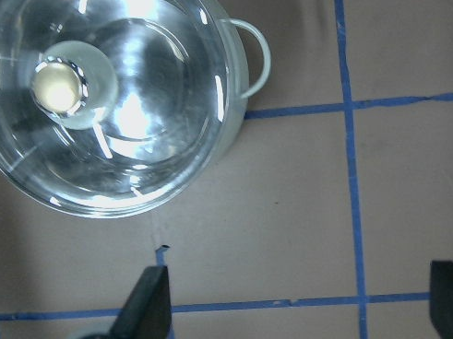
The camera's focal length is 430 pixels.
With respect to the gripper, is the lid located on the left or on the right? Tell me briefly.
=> Left for the lid.
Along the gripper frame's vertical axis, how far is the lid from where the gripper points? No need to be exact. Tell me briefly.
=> I'd say 3 inches up.
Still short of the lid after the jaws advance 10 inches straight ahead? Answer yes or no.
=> No
